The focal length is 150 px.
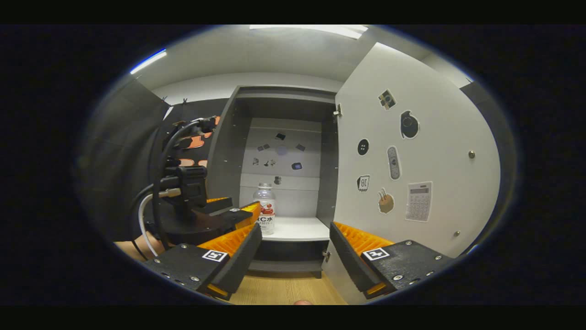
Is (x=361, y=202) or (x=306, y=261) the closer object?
(x=361, y=202)

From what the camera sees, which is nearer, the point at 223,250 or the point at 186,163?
the point at 223,250

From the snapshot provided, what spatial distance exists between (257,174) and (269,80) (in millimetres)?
1825

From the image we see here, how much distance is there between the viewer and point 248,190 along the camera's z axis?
674 mm

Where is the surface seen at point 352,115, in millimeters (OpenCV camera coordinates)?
(151, -154, 331)

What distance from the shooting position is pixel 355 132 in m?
0.32

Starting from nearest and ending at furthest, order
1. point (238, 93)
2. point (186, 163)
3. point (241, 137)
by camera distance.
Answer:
point (238, 93) → point (241, 137) → point (186, 163)

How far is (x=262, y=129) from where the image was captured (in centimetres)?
73.4

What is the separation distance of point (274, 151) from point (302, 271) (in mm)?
628

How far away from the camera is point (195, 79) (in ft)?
5.29

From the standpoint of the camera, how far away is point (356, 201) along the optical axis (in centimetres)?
28.4

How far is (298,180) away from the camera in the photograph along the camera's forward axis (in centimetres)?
70.6

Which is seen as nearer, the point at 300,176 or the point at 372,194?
the point at 372,194

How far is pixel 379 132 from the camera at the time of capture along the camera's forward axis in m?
0.23

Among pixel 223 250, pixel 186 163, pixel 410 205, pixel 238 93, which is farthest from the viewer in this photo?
pixel 186 163

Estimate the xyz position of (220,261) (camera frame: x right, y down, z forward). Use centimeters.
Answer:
(-4.4, 6.2, 6.2)

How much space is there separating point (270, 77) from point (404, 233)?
2360 mm

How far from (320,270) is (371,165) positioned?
478 millimetres

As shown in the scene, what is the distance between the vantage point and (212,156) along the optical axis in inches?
14.22

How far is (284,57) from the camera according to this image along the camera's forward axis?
57.69 inches

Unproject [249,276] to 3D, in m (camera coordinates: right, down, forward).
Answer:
(-0.177, 0.488, 0.410)

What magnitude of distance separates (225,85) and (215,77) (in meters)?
0.36

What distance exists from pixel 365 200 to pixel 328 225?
31.0 centimetres
